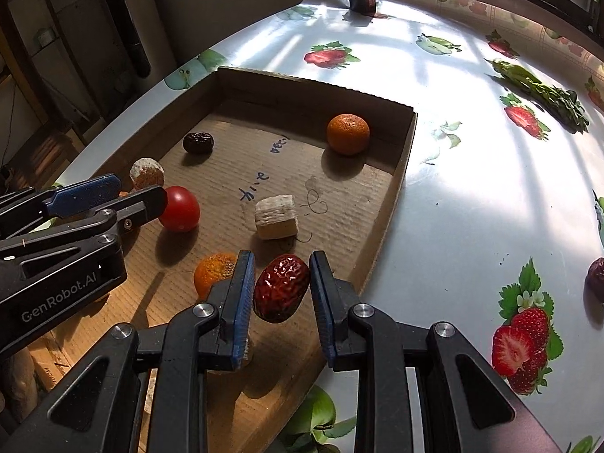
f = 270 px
Question: Suppose the beige chunk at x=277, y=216 were placed in the wrinkled red date's spot. Would it appear smaller in the camera image than it does now?
Answer: no

Question: With a gradient filter shading the upper part of the frame, which of the beige chunk or the wrinkled red date receives heavier shading?
Answer: the beige chunk

